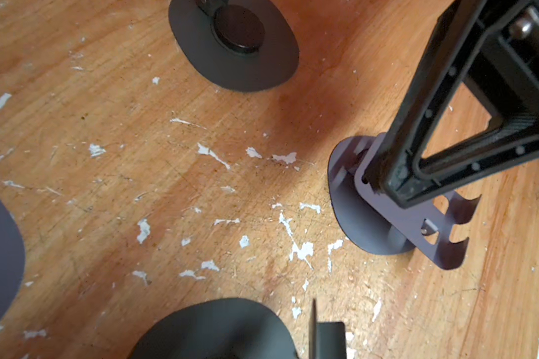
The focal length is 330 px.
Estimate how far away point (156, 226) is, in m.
0.17
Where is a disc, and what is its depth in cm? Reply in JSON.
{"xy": [224, 341], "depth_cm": 16.3}
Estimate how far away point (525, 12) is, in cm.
11.4
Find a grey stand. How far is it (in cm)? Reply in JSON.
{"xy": [385, 230], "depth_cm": 22.7}
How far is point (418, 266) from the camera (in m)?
0.23
